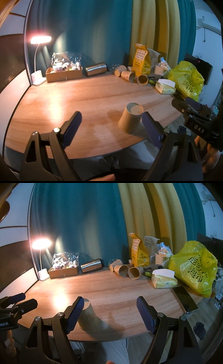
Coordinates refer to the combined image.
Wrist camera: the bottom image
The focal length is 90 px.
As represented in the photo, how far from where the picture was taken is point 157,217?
1.824 ft

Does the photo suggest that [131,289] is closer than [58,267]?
Yes

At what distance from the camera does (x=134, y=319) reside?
24.3 cm

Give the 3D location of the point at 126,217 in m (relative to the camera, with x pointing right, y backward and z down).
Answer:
(0.130, -0.597, -0.470)

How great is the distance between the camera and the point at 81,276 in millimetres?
588

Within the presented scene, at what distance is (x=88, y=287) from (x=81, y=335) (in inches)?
10.74

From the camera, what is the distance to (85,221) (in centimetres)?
56.6

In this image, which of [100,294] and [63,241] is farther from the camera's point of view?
[63,241]

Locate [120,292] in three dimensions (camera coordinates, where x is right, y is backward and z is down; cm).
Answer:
(4.4, -38.8, 8.5)

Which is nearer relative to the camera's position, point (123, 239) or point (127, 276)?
point (127, 276)

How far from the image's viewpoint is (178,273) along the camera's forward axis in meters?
0.32

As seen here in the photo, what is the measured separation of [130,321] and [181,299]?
24.5 cm

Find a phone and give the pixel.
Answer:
[184, 299]

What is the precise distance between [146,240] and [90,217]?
1.567ft

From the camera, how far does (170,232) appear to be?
506 millimetres

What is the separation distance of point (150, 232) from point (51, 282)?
0.90m

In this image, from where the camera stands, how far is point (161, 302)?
0.28 m

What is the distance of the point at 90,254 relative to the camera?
71.2 centimetres
